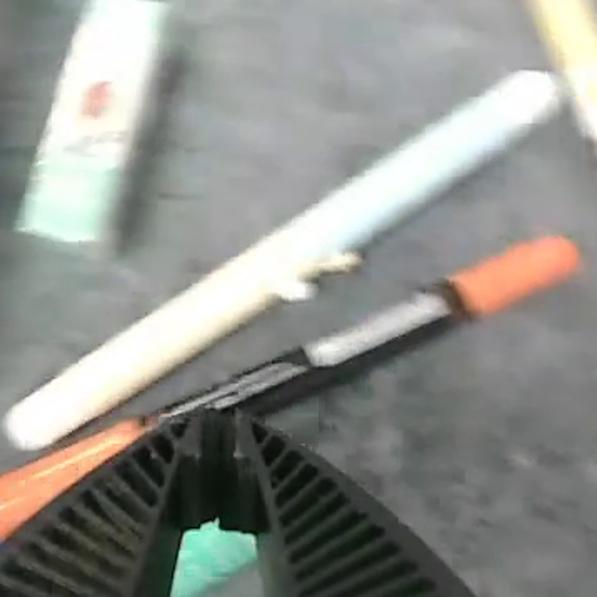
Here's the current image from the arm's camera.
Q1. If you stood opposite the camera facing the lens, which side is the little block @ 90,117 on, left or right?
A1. right

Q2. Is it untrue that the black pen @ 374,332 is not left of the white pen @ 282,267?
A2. no

